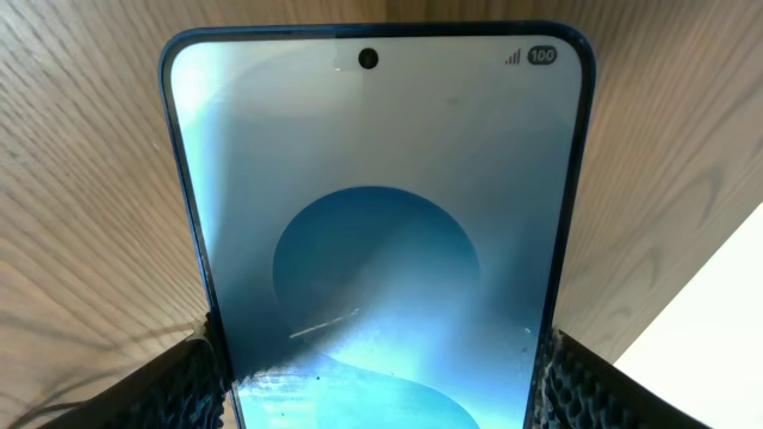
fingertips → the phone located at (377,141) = 2.1 inches.
